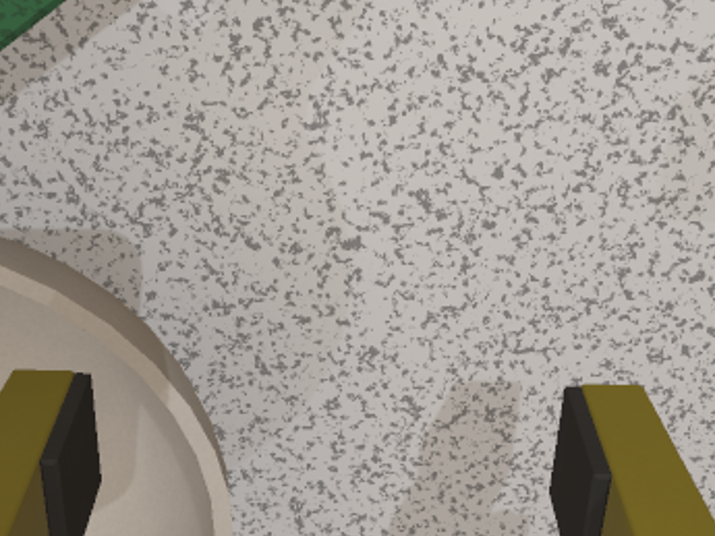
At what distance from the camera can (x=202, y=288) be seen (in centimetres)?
18.0

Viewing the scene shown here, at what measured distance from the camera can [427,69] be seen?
0.524 ft

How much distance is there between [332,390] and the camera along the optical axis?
7.52 inches

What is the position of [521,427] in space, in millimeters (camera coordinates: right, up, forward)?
(31, -30, 195)

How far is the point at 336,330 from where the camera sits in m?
0.184

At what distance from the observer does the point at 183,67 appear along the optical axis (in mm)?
160

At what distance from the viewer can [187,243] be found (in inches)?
6.91

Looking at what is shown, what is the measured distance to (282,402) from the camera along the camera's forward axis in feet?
0.631

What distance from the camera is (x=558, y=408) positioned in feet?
0.633

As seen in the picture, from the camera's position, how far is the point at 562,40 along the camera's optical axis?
157 millimetres
